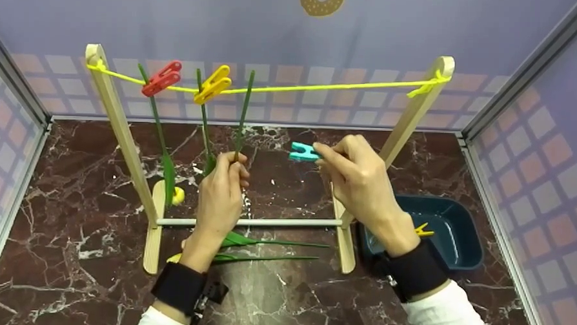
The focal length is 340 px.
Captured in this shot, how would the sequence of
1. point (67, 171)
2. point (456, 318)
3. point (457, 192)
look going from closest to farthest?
point (456, 318), point (67, 171), point (457, 192)

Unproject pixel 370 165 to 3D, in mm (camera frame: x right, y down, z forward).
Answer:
(99, 5, 429)

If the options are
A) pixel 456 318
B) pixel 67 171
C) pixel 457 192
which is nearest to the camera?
pixel 456 318

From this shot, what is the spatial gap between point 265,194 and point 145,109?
0.427 metres

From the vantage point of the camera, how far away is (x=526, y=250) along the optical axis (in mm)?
860

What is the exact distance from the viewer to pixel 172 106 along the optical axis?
0.905 meters

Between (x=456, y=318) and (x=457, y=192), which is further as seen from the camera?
(x=457, y=192)

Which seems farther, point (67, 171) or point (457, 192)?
point (457, 192)

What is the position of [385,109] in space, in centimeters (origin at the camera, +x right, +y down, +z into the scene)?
(25.9, -14.2, 97.6)

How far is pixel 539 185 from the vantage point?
0.844m

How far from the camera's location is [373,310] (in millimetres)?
707

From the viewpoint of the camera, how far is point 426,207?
2.831 ft

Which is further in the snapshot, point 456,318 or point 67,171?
point 67,171

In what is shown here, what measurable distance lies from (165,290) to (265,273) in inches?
12.46

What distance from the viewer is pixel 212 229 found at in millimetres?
461

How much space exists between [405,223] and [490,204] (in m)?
0.644

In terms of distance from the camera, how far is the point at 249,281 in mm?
695

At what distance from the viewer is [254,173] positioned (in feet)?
2.792

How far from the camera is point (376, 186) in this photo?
43.4cm

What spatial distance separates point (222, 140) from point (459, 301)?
63.8 centimetres

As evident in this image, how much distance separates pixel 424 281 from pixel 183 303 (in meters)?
0.305

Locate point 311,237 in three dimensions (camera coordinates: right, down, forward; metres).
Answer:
(0.051, 0.172, 0.777)

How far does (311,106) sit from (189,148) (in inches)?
13.59
